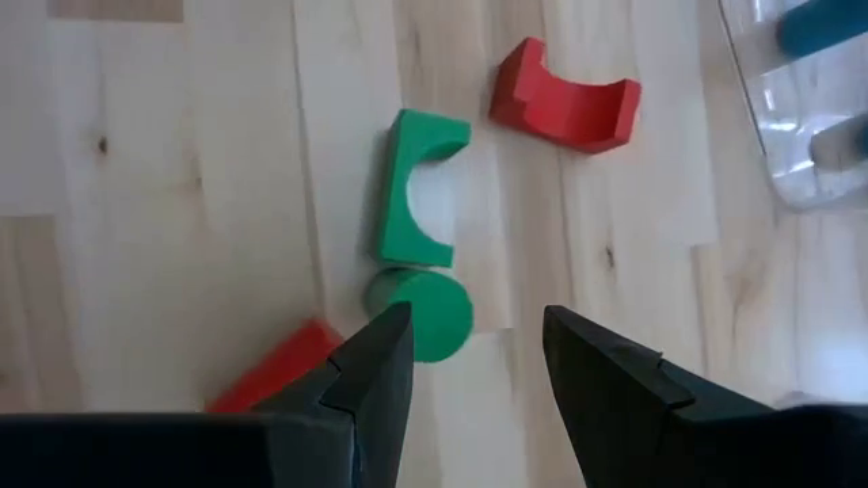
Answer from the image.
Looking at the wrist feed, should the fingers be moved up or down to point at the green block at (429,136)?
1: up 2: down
1

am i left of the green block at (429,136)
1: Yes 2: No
2

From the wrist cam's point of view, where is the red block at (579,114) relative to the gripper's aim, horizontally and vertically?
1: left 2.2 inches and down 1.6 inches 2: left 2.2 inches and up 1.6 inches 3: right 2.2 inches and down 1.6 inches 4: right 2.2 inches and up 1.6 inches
4

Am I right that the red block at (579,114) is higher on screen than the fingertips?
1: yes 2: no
1

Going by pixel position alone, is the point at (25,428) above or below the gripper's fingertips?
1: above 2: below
2

